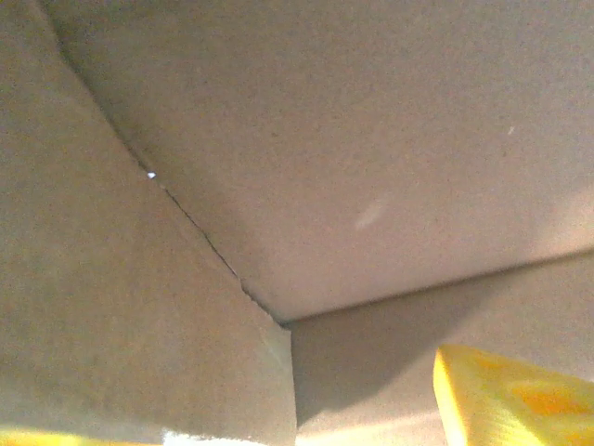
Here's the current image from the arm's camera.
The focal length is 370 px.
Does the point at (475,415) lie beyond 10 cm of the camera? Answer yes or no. No.
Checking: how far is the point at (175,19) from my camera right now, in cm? That's 8.0 cm.
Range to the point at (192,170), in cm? Somewhere near 10.6 cm.
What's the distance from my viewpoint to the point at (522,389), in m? About 0.070 m.
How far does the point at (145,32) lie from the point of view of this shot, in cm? Its depth is about 8.0 cm.
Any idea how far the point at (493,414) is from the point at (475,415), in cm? 0.7 cm
